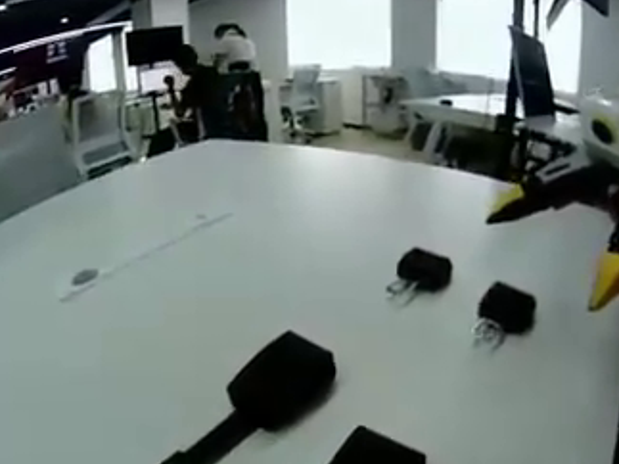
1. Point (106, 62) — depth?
Roughly 589.9 centimeters from the viewpoint.
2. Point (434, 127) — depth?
Roughly 229.4 centimeters from the viewpoint.
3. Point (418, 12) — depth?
Roughly 436.9 centimeters from the viewpoint.
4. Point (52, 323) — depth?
Roughly 37.9 centimeters from the viewpoint.
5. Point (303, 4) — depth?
Roughly 526.1 centimeters from the viewpoint.
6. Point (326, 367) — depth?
Roughly 29.0 centimeters from the viewpoint.
